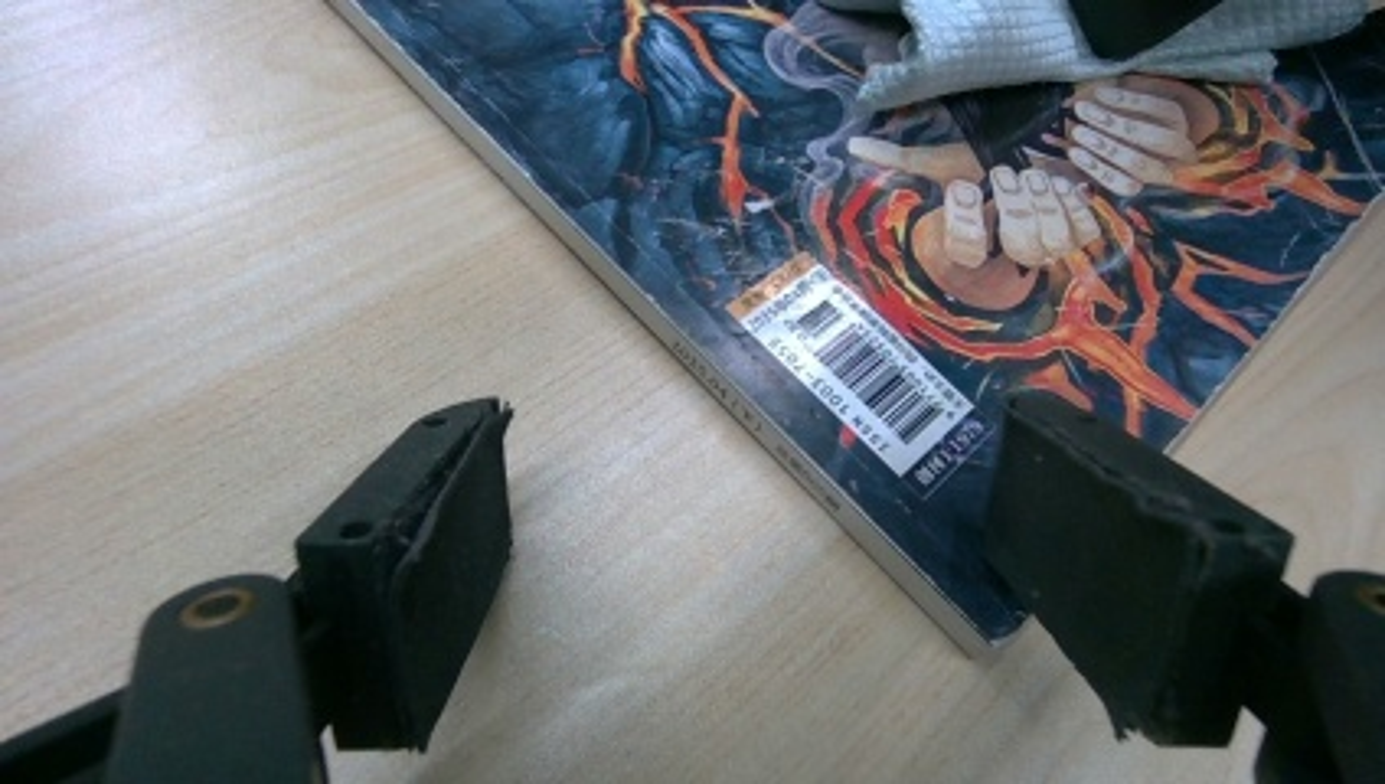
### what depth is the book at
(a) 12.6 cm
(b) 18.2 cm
a

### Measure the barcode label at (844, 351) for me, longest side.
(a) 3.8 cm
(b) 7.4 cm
a

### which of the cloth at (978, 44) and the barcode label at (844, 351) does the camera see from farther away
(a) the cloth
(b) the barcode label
a

